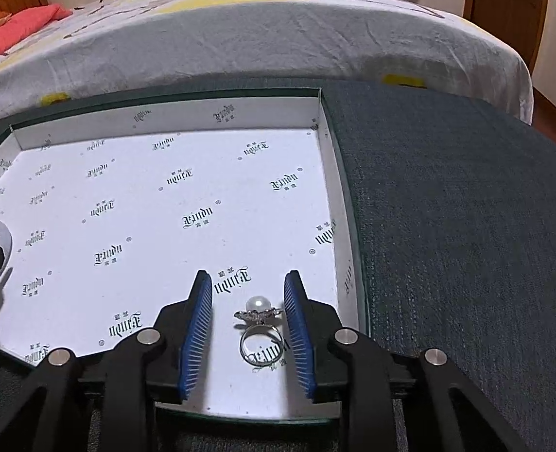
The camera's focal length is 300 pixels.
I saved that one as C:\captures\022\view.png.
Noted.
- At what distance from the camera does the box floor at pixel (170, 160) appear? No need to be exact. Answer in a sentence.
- Relative to the camera, the box floor at pixel (170, 160) sits at a depth of 21 centimeters.
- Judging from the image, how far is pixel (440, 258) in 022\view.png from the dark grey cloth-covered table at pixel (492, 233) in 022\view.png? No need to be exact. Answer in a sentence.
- The segment joining pixel (440, 258) in 022\view.png and the dark grey cloth-covered table at pixel (492, 233) in 022\view.png has a length of 6 centimeters.
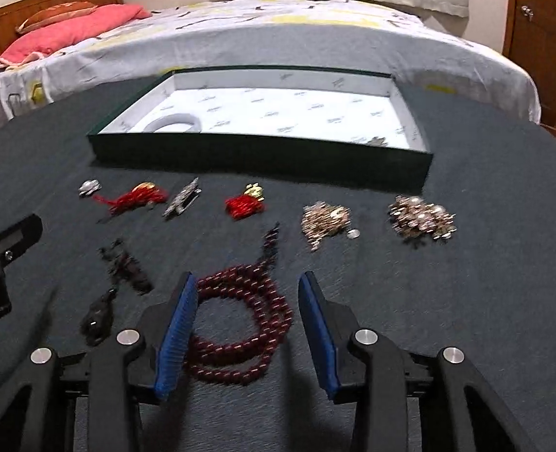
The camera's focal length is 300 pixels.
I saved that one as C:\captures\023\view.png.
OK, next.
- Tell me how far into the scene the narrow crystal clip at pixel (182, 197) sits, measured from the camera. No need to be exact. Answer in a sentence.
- Along the camera's viewing axis, the narrow crystal clip at pixel (182, 197) is 22 centimeters out.
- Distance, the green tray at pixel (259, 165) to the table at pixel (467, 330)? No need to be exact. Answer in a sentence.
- Measured in 3D, the distance from the green tray at pixel (259, 165) to the table at pixel (467, 330) is 20 centimeters.
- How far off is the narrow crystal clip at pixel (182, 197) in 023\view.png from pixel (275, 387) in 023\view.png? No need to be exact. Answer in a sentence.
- The distance of pixel (275, 387) in 023\view.png from the narrow crystal clip at pixel (182, 197) in 023\view.png is about 15 centimeters.
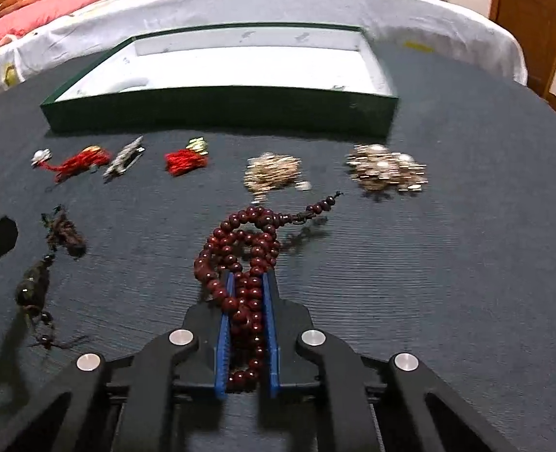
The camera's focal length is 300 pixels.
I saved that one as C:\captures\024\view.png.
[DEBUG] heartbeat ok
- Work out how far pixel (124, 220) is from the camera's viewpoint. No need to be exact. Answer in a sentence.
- The camera is separated from pixel (124, 220) by 16 centimeters.
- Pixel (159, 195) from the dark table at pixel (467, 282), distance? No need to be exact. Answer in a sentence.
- The real-world distance between pixel (159, 195) and the dark table at pixel (467, 282) is approximately 18 centimeters.
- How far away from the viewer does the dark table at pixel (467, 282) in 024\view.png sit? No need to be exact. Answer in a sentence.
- From the lens, the dark table at pixel (467, 282) in 024\view.png is about 13 centimeters away.
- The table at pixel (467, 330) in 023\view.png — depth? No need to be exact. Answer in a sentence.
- The camera is separated from the table at pixel (467, 330) in 023\view.png by 14 centimeters.
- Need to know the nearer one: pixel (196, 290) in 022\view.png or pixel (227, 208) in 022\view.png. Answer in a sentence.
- Of pixel (227, 208) in 022\view.png and pixel (196, 290) in 022\view.png, the one nearer the lens is pixel (196, 290) in 022\view.png.
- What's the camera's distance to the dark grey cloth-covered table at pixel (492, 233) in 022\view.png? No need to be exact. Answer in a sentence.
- Along the camera's viewing axis, the dark grey cloth-covered table at pixel (492, 233) in 022\view.png is 17 centimeters out.
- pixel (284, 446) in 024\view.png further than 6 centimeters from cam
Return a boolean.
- True
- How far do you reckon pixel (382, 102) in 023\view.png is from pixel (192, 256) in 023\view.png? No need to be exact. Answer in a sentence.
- The vector from pixel (382, 102) in 023\view.png to pixel (192, 256) in 023\view.png has a length of 31 centimeters.
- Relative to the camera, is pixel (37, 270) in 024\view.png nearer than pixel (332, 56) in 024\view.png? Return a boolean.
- True
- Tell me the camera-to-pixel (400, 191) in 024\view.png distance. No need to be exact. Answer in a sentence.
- The z-distance from the camera to pixel (400, 191) in 024\view.png is 17 centimeters.
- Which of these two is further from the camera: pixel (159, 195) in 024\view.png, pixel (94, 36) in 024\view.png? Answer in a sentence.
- Of pixel (159, 195) in 024\view.png and pixel (94, 36) in 024\view.png, the one with the larger depth is pixel (94, 36) in 024\view.png.
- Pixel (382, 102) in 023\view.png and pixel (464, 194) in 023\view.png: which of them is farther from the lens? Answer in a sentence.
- For pixel (382, 102) in 023\view.png versus pixel (464, 194) in 023\view.png, the deeper object is pixel (382, 102) in 023\view.png.
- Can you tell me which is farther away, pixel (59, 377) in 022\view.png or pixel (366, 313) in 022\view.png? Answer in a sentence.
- Checking pixel (59, 377) in 022\view.png against pixel (366, 313) in 022\view.png, the farther from the camera turns out to be pixel (366, 313) in 022\view.png.
